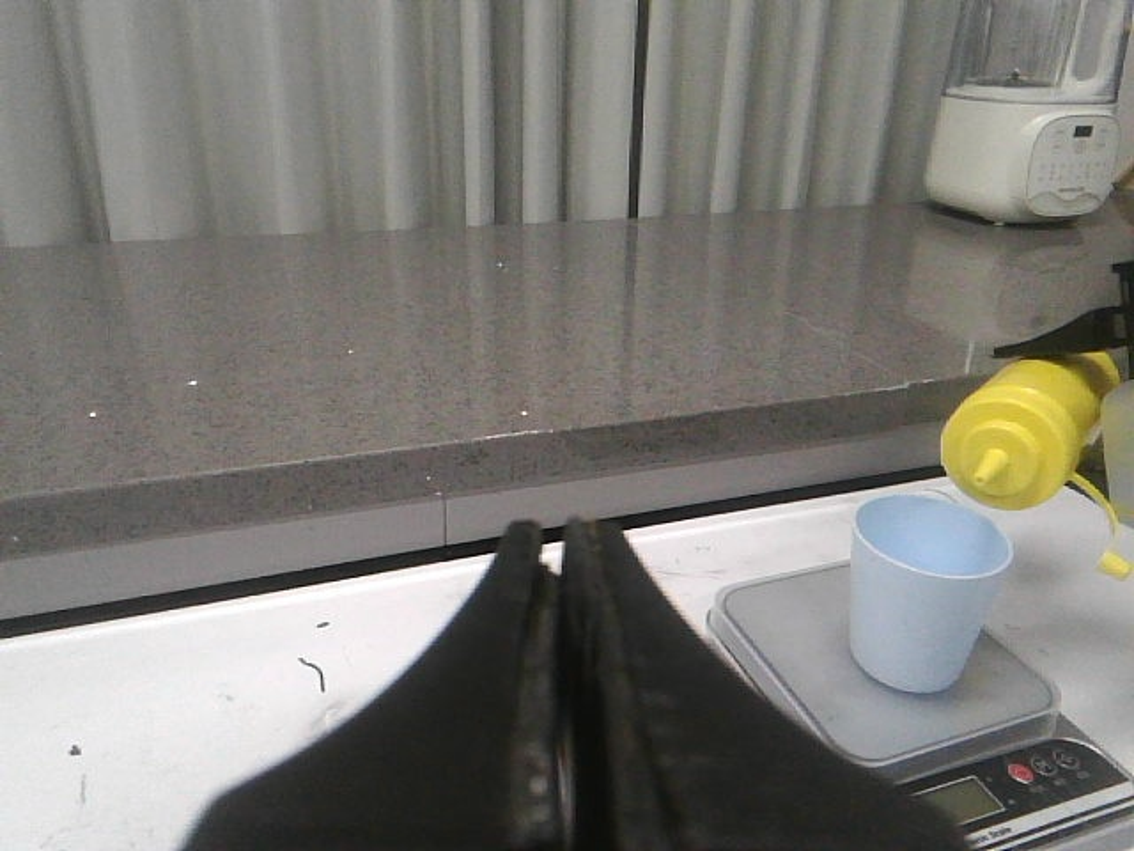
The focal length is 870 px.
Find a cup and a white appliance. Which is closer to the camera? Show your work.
Cup: at (924, 591), depth ~ 41.9 cm
White appliance: at (1039, 124), depth ~ 114.2 cm
Comparison: 41.9 < 114.2
Answer: cup
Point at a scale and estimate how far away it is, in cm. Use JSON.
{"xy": [886, 699], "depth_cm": 45.4}
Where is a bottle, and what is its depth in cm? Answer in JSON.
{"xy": [1019, 431], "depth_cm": 44.0}
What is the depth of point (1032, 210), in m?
1.187
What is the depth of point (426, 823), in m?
0.057
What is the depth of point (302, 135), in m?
1.097
